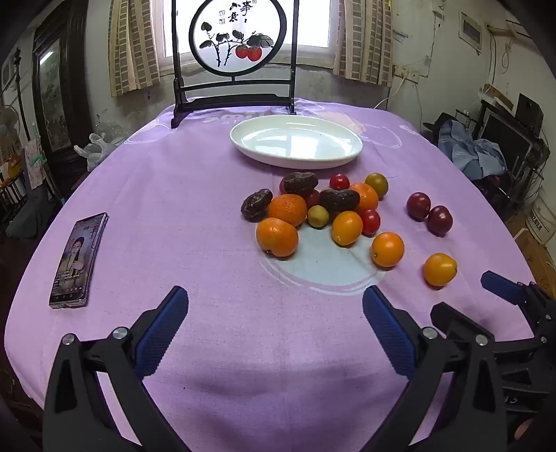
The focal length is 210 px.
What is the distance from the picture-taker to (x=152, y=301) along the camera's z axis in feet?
0.585

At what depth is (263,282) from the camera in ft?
0.659

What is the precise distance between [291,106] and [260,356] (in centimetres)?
58.4

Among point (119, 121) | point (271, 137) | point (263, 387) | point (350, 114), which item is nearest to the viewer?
point (263, 387)

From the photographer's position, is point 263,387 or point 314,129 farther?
point 314,129

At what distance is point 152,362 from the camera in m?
0.063

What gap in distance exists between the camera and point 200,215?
0.869ft

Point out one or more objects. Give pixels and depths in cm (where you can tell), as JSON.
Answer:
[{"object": "phone", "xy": [78, 257]}, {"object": "framed screen", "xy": [236, 59], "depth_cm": 45.3}, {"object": "plate", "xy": [295, 141], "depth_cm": 41.9}, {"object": "lone fruit", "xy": [440, 269], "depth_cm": 17.5}, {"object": "table", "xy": [209, 226], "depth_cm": 25.0}]

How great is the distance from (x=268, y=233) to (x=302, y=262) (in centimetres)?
4.9

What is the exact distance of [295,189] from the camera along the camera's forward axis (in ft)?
0.799

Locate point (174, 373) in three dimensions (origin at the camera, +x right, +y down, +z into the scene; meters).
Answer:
(-0.083, 0.120, 0.134)

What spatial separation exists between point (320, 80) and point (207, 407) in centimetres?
135.9

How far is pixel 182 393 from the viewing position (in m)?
0.123

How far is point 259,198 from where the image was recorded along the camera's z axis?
24.3cm

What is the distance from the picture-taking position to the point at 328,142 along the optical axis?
1.385 feet

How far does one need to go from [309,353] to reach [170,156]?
411mm

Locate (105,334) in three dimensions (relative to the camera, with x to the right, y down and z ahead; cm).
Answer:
(-16.9, 10.5, 14.4)

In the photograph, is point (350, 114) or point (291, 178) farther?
point (350, 114)
